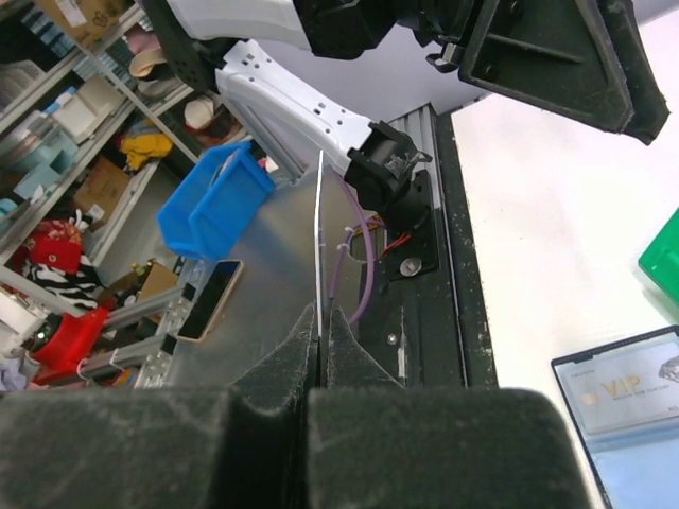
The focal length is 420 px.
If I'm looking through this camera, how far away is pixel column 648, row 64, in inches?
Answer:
7.6 inches
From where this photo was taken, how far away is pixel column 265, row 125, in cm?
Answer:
79.3 centimeters
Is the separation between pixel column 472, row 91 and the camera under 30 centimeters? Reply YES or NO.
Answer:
NO
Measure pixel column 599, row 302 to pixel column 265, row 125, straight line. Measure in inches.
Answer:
25.0 inches
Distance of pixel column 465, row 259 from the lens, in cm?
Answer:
50.4 centimeters
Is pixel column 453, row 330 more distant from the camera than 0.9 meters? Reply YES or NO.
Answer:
NO
